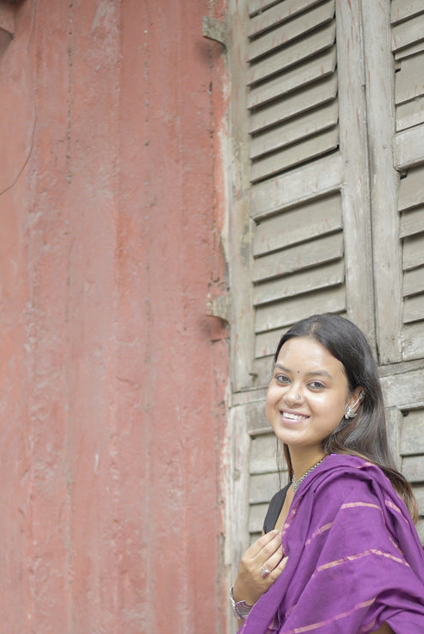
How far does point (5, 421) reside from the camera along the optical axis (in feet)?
12.1

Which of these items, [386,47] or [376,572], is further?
[386,47]

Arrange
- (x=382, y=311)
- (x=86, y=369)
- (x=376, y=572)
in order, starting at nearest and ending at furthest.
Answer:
(x=376, y=572), (x=382, y=311), (x=86, y=369)

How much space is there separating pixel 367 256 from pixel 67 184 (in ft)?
4.03

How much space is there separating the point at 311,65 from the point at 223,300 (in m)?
0.83

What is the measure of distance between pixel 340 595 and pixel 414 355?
3.37ft

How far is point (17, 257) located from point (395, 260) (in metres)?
1.40

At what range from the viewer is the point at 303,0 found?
360 cm

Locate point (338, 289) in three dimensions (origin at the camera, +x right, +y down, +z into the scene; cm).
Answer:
(40, -9, 329)

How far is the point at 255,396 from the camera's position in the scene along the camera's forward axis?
11.5 feet

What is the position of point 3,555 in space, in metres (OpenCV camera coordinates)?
(-0.73, 0.84, 3.59)

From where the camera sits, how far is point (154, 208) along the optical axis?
3751mm

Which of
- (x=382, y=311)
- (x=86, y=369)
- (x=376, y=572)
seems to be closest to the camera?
(x=376, y=572)

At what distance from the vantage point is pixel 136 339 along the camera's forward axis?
11.9ft

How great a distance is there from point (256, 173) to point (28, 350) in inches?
39.7

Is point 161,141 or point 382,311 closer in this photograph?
point 382,311

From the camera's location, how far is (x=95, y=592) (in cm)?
348

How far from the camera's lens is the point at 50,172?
3.83m

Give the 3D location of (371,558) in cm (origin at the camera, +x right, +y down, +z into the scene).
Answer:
(35, 53, 218)

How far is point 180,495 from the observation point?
3504mm

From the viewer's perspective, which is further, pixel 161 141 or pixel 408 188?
pixel 161 141

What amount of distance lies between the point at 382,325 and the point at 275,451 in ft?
1.91

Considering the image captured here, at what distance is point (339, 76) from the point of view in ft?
11.2
